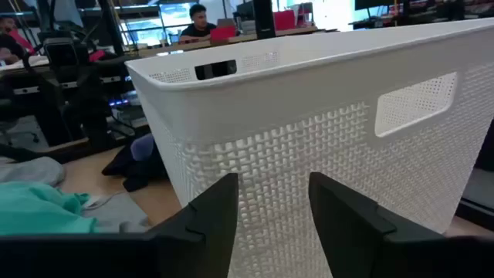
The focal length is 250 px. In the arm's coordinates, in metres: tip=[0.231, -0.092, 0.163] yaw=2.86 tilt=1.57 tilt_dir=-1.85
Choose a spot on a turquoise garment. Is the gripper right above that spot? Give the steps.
Turquoise garment: pixel (40, 211)
Going straight down, the gripper lands at: (273, 182)
Offset right in the image ≈ -0.285 m
Offset up in the image ≈ 0.160 m (measured in the arm's xy plane; from this camera angle, the point appears below the landing spot)
Image right, in the arm's axes = (cos(yaw), sin(yaw)) = (cos(2.86), sin(2.86)) = (-0.961, 0.278)
Image up, in the arm's axes = (-sin(yaw), cos(yaw)) = (-0.278, -0.961)
Move = offset right × image right + offset up × image up = -0.285 × (-0.961, 0.278) + 0.160 × (-0.278, -0.961) = (0.229, -0.233) m
New position = tip + move = (0.231, -0.092) + (0.229, -0.233) = (0.460, -0.325) m
Distance to move = √(0.229² + (-0.233)²) = 0.327 m
Lined up (within 0.02 m)? 0.327 ≥ 0.02, so no
